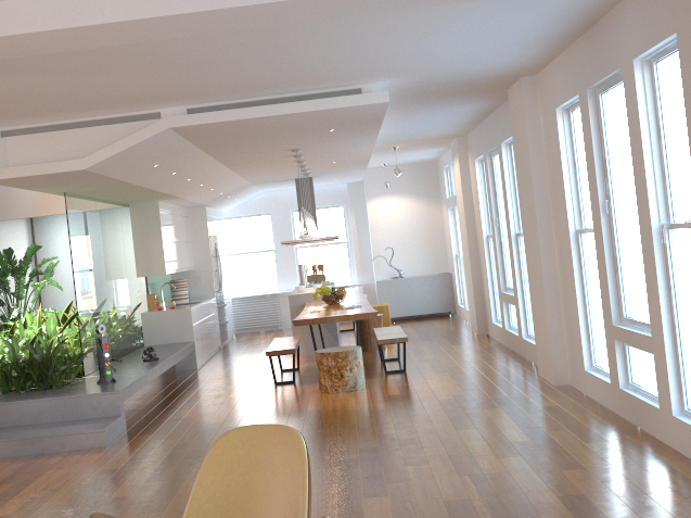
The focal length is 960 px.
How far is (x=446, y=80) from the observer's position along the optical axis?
819cm

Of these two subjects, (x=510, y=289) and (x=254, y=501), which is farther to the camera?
(x=510, y=289)

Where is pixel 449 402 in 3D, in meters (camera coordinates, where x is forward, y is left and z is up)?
(8.25, -0.88, -1.21)

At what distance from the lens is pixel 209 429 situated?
807 cm

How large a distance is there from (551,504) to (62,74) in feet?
12.8

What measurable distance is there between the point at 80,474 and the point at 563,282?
426 cm

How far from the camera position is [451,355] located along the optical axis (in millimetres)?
11355

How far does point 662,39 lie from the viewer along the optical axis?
531 cm

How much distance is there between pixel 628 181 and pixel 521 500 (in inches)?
94.8

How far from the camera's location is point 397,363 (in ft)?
36.6

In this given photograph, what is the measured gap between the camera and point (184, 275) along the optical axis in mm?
15097

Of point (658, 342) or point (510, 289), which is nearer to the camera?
point (658, 342)

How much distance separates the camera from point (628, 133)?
6341mm

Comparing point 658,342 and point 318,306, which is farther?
point 318,306

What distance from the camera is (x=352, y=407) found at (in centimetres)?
846

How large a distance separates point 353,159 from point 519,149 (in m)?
4.01

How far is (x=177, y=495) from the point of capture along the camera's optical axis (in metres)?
5.89

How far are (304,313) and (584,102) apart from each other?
15.4 ft

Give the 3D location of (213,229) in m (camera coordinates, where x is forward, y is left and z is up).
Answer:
(15.68, 2.17, 0.48)

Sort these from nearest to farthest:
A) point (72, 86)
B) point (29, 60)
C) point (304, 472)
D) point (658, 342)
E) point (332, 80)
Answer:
1. point (304, 472)
2. point (29, 60)
3. point (658, 342)
4. point (72, 86)
5. point (332, 80)

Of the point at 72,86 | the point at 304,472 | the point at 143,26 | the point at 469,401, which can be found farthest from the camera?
the point at 469,401

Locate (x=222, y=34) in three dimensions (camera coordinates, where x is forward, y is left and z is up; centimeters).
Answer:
(549, 71, 129)

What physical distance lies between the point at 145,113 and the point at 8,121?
1108 millimetres
